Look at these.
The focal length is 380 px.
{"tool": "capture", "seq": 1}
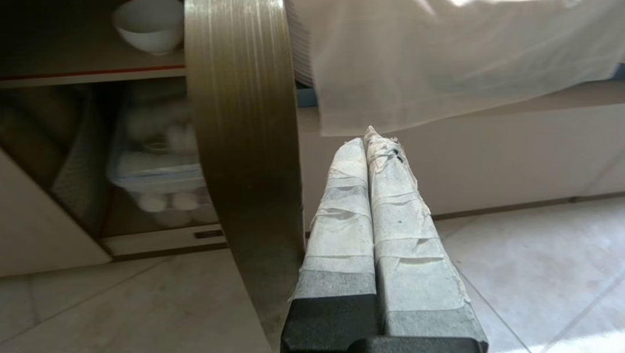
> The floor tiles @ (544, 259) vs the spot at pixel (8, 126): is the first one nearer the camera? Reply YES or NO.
NO
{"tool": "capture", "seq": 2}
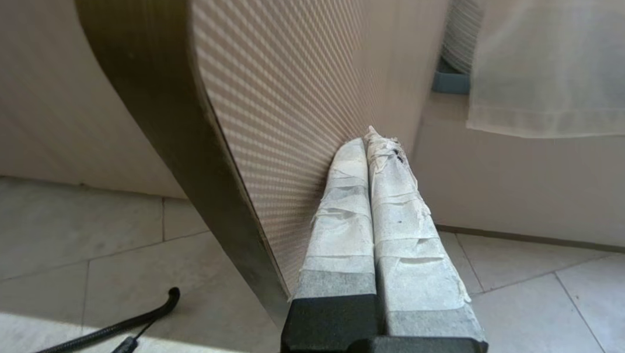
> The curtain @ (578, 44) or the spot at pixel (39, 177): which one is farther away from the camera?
spot at pixel (39, 177)
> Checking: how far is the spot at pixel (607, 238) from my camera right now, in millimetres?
821
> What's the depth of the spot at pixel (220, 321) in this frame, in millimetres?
876
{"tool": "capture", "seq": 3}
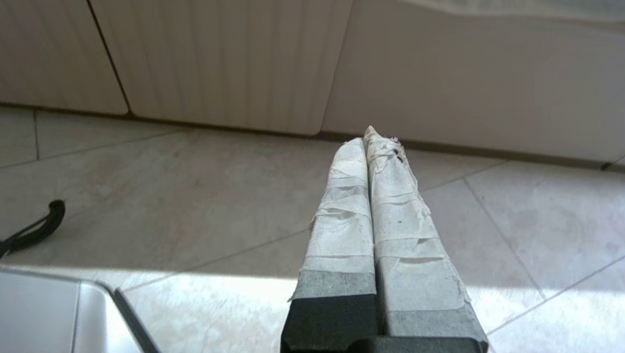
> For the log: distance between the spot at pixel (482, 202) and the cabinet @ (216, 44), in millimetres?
702
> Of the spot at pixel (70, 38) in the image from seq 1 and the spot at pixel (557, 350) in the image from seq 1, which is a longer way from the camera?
spot at pixel (557, 350) in the image from seq 1
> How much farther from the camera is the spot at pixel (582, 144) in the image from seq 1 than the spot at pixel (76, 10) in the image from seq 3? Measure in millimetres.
188
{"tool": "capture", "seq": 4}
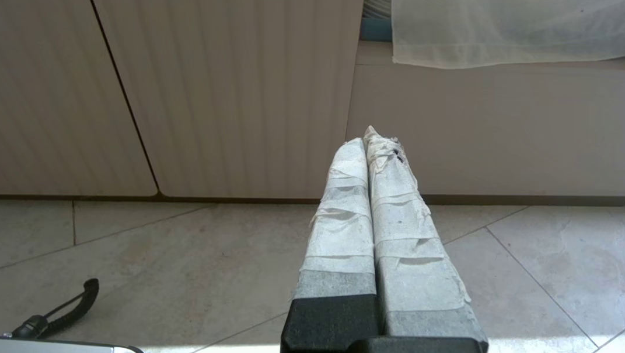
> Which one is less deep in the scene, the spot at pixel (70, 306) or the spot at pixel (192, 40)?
spot at pixel (192, 40)
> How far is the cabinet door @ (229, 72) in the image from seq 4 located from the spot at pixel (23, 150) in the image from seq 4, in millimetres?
484
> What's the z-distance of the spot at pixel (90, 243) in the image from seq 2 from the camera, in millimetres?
1012
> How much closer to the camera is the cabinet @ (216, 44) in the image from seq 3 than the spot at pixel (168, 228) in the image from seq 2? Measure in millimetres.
341
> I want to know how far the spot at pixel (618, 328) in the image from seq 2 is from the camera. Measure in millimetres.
781
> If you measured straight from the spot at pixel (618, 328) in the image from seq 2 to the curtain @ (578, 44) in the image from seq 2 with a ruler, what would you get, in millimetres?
659
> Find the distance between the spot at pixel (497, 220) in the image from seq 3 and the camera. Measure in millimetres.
886
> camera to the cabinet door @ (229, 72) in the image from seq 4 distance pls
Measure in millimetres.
673
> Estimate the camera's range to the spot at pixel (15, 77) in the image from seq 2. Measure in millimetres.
697
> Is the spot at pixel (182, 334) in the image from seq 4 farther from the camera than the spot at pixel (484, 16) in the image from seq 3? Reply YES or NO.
YES
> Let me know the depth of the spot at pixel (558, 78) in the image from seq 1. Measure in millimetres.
694
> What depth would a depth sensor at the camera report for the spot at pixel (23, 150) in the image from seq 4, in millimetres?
803
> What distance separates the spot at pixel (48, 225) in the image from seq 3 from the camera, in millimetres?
704
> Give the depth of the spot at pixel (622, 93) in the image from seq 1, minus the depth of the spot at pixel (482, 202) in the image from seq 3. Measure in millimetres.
-185
